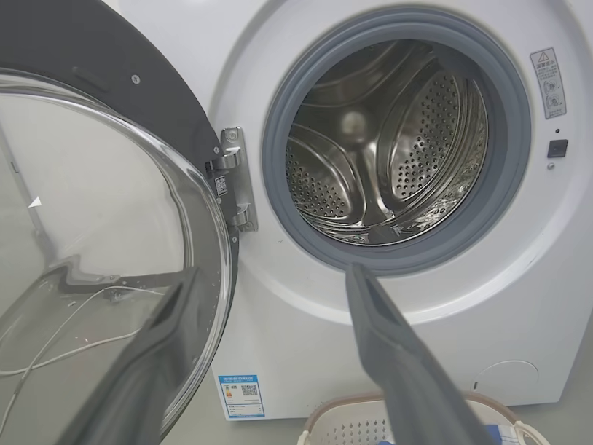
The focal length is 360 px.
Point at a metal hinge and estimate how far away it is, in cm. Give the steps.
Position in the image: (226, 169)
Opposite edges: (221, 131), (236, 226)
Apparent size = √((236 − 221)² + (226 − 131)²) = 96 px
Physical size ≈ 12.3 cm
Depth = focal length × physical size ÷ apparent size = 360 × 12.3 ÷ 96 = 46.1 cm
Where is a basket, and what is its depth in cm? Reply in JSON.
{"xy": [347, 426], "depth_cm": 55.1}
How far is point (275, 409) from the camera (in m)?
0.648
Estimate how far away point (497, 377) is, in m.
0.595
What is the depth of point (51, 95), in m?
0.245
